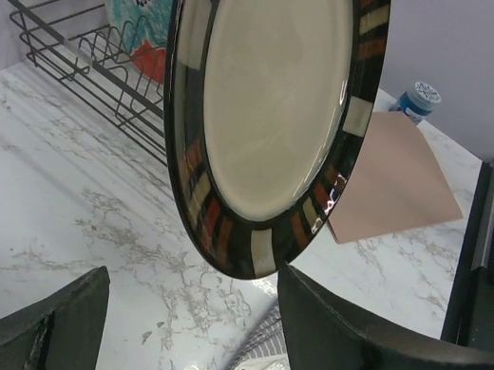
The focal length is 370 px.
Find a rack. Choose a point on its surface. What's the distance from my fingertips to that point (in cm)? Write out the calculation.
Where the fingertips would meet: at (191, 275), depth ≈ 14.9 cm
Rack: at (87, 75), depth ≈ 56.0 cm
Forward = object depth - fingertip depth = 56.0 - 14.9 = 41.1 cm
Right of the fingertips ≈ -16.1 cm
Down from the fingertips ≈ -25.1 cm
Total distance = √(forward² + right² + down²) = √(41.1² + (-16.1)² + (-25.1)²) = 50.8 cm
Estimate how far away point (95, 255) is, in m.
0.416
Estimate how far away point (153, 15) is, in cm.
53.1
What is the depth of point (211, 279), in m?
0.444
